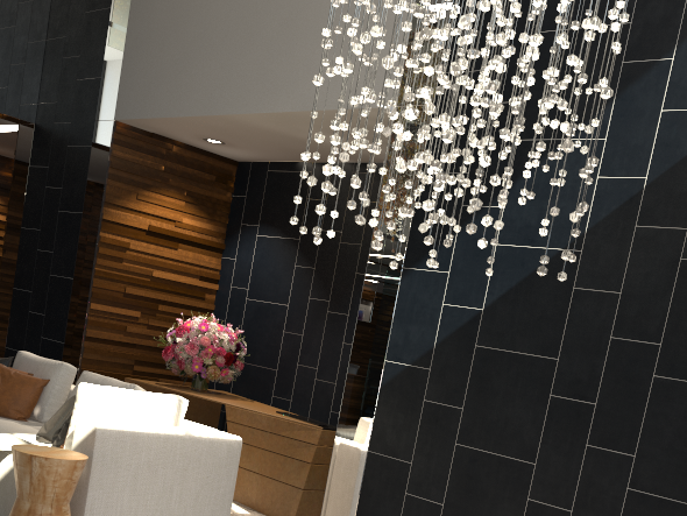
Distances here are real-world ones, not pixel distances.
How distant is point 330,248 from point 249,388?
4.82 ft

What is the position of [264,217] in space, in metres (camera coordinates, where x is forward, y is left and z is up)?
(9.23, 0.69, 0.34)

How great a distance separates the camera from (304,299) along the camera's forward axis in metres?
8.67

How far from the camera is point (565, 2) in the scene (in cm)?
443

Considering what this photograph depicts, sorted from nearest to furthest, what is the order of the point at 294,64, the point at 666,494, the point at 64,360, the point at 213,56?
the point at 666,494 < the point at 294,64 < the point at 213,56 < the point at 64,360

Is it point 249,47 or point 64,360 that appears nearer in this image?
point 249,47

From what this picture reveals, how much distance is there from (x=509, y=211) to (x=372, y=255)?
1021mm

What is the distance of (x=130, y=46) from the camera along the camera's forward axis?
8754 mm

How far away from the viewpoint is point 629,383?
16.2ft

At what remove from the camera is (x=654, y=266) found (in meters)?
4.98

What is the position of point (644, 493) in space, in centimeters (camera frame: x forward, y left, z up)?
(473, -146, -111)

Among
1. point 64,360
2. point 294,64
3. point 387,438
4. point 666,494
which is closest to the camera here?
point 666,494

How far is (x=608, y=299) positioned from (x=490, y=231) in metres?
0.88

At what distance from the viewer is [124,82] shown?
8754 millimetres

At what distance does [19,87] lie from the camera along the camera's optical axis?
9653 mm

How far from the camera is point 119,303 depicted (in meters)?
8.85

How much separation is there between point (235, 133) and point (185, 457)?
10.7 ft

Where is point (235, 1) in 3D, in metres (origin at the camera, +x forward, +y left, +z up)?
(7.81, 0.77, 1.76)

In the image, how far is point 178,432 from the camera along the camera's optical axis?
5778mm

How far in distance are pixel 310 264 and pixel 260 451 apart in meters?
1.87

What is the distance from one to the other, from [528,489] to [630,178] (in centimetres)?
163

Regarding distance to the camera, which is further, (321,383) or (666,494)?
(321,383)

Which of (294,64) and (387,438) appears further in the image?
(294,64)
